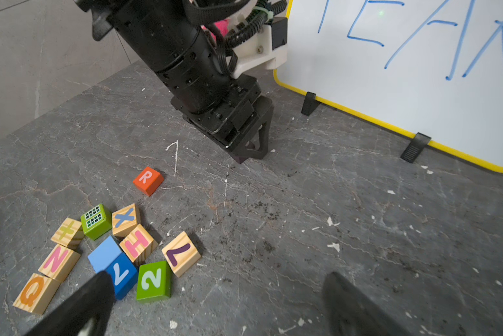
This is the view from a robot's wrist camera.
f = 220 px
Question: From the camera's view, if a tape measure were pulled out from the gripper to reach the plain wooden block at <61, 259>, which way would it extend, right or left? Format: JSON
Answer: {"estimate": "left"}

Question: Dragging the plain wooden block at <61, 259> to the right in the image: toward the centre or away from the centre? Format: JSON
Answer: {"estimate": "toward the centre"}

